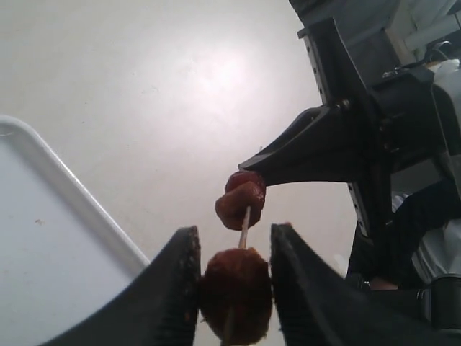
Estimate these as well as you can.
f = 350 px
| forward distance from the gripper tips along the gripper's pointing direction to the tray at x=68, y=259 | 5.3 inches. |
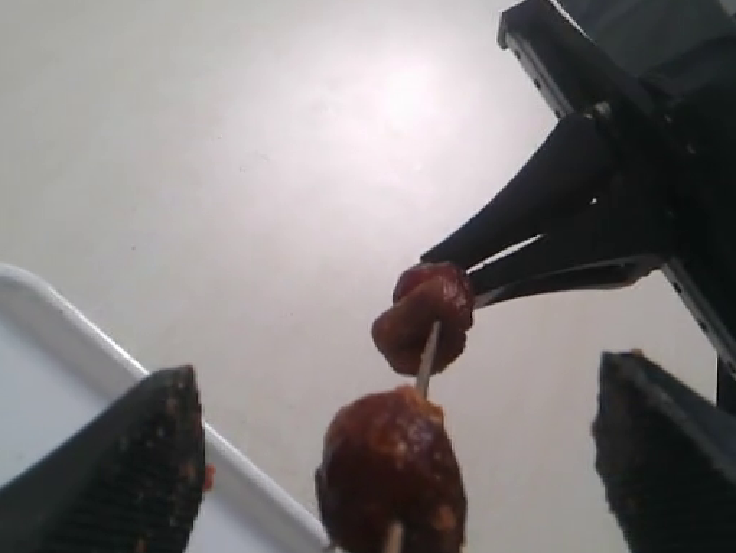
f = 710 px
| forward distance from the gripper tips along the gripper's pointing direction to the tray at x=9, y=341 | 6.1 inches. |
